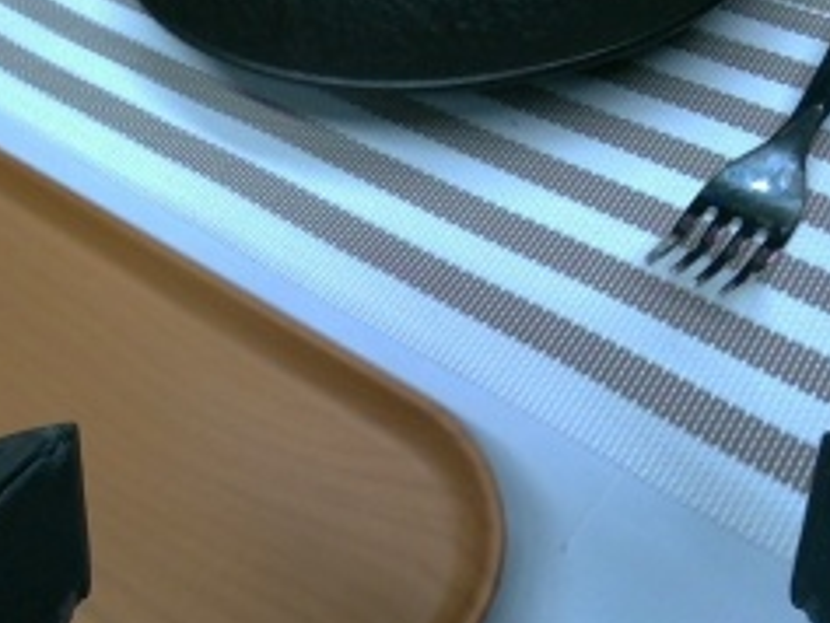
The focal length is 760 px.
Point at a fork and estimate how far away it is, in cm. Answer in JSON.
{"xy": [737, 222], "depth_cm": 18.4}
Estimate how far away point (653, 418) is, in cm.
16.3
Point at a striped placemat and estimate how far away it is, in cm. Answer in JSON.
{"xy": [464, 211], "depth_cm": 19.7}
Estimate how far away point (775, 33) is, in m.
0.22
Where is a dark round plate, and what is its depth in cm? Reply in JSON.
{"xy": [397, 33], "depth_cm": 21.6}
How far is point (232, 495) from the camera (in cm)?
15.9
